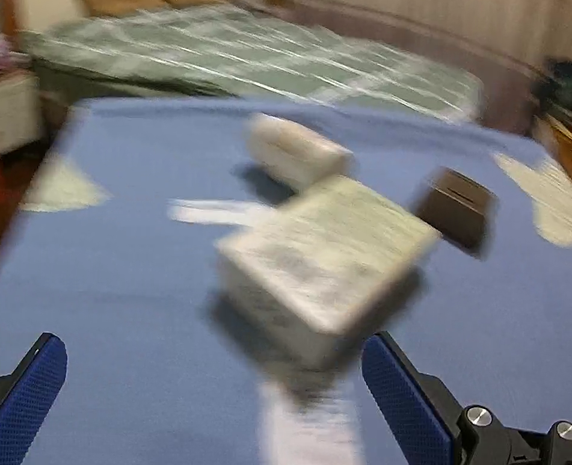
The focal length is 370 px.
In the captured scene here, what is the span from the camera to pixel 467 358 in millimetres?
191

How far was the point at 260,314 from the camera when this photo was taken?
183 millimetres

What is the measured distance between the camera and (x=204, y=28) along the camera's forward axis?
5.818 ft

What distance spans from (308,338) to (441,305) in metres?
0.107

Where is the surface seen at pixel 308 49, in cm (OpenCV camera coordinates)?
(13.9, -86.2, 161.5)

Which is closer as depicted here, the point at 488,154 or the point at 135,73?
the point at 488,154

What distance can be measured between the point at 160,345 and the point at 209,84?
982 millimetres

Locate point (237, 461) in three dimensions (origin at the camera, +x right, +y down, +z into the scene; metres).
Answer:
(-0.015, 0.094, 0.131)

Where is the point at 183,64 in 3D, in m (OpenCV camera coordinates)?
(-0.336, -0.590, 1.164)

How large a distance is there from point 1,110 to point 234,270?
1.802 meters

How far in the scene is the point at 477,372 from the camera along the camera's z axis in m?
0.184

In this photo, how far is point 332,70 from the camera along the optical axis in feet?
4.380

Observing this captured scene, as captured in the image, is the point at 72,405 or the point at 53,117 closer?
the point at 72,405

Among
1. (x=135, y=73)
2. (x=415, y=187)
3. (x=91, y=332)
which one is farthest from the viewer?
(x=135, y=73)

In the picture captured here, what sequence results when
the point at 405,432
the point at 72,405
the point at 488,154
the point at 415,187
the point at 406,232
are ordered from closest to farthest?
1. the point at 405,432
2. the point at 72,405
3. the point at 406,232
4. the point at 415,187
5. the point at 488,154

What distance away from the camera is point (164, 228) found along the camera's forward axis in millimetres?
234

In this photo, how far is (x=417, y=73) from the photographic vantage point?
1.633 metres

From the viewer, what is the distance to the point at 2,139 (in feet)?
4.455

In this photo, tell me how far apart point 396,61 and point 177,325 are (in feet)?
6.446

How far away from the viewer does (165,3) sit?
190.6cm

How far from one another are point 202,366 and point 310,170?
156mm

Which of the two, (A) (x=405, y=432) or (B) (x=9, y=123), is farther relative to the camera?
(B) (x=9, y=123)

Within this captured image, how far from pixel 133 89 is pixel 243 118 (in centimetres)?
94.5
